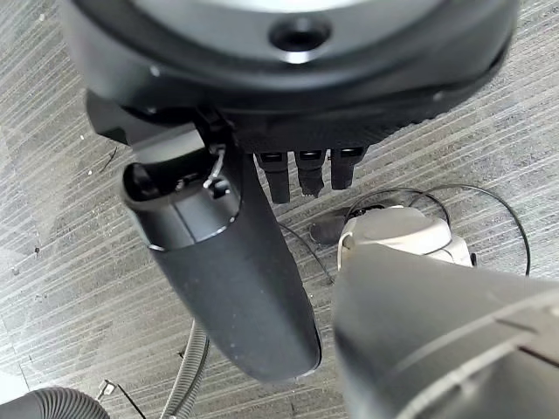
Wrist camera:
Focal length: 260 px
[request] Which is farther away in this picture, point (44, 304) or point (255, 402)?
(A) point (255, 402)
(B) point (44, 304)
[reply] (B) point (44, 304)
[request] which one is more distant point (216, 121) or point (279, 340)
(A) point (279, 340)
(B) point (216, 121)
[reply] (A) point (279, 340)
[request] Give an estimate of the distance between point (216, 121) and point (74, 324).
(A) 102.6 cm
(B) 397.7 cm
(C) 202.0 cm
[reply] (A) 102.6 cm
[request] Say which is nearer to the lens: point (316, 229) or point (74, 324).
(A) point (74, 324)
(B) point (316, 229)
[reply] (B) point (316, 229)
